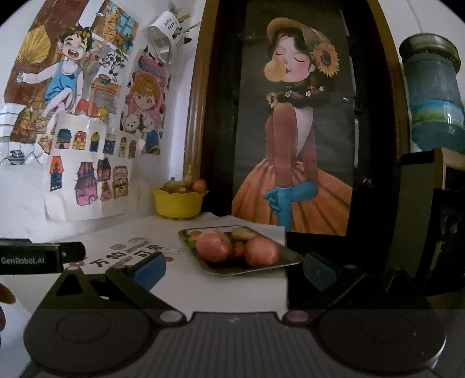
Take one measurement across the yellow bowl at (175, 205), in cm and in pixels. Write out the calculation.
True size ≈ 16.7 cm
Opposite edges: (155, 202), (201, 206)
Apparent size = √((201 - 155)² + (206 - 202)²) = 46 px
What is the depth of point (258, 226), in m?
0.75
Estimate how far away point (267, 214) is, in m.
1.07
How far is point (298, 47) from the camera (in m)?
0.93
